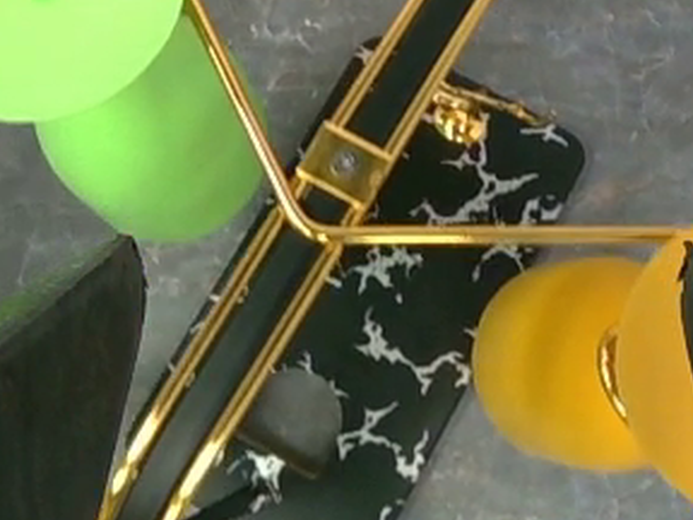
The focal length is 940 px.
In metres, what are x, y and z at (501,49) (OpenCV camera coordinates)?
(0.090, -0.121, 0.528)

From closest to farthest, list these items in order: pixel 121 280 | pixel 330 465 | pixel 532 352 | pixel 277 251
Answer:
pixel 121 280
pixel 277 251
pixel 532 352
pixel 330 465

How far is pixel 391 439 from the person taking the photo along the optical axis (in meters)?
0.49

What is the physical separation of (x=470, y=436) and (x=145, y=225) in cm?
23.6

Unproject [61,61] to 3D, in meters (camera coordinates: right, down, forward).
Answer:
(-0.070, -0.049, 0.234)

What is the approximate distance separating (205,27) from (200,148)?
0.09 m

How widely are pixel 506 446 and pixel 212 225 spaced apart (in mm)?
220

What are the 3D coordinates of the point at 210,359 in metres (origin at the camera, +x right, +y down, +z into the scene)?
(-0.033, 0.024, 0.237)

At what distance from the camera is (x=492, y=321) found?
0.38m

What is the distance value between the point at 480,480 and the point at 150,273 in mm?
209

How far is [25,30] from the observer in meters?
0.24

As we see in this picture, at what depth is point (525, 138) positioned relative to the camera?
502mm

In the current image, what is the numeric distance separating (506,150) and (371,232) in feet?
0.92

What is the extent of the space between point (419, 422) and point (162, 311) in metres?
0.15

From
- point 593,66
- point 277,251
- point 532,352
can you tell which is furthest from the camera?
point 593,66

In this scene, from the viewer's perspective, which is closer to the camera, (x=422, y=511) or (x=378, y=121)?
(x=378, y=121)

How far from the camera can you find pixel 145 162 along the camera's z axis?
1.039 ft

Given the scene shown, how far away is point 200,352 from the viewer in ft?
0.78

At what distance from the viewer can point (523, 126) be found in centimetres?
50.3

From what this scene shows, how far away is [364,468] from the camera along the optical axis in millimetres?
488

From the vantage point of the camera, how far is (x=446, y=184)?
1.645 ft

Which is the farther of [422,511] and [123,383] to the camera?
[422,511]

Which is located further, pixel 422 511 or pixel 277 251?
pixel 422 511
